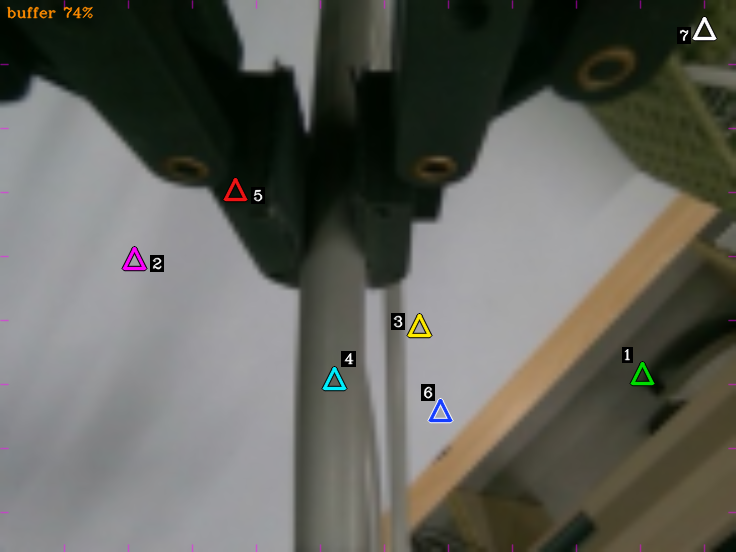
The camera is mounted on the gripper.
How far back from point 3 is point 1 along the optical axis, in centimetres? I'd say 129.1 cm.
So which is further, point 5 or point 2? Farther: point 2
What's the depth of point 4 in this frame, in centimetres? Depth: 8.4 cm.
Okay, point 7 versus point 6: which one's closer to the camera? Going with point 7.
